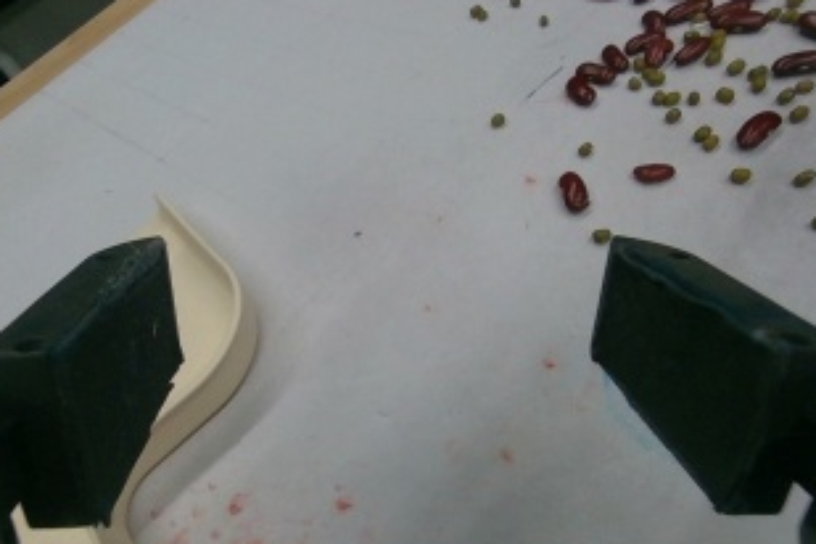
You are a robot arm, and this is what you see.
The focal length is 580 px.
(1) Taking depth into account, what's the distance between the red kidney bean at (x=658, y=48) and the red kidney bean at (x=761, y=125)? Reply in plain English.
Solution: It comes to 53 millimeters.
